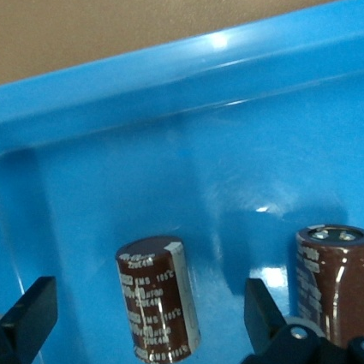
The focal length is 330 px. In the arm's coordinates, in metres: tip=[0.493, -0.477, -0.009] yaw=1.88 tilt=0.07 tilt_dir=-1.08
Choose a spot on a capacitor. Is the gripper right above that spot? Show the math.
Capacitor: pixel (156, 301)
Where the gripper would land: (150, 297)
Gap right in the image ~ 0.007 m
Gap up in the image ~ 0.016 m
Image right, in the arm's axes = (cos(yaw), sin(yaw)) = (cos(1.88), sin(1.88)) = (-0.304, 0.953)
Image up, in the arm's axes = (-sin(yaw), cos(yaw)) = (-0.953, -0.304)
Move = gap right * image right + gap up * image up = 0.007 * (-0.304, 0.953) + 0.016 * (-0.953, -0.304) = (-0.017, 0.002) m
Goal = tip + move = (0.493, -0.477) + (-0.017, 0.002) = (0.476, -0.475) m
Distance to move = sqrt((-0.017)**2 + 0.002**2) = 0.017 m
Lined up (within 0.02 m)? 0.017 < 0.02, so yes
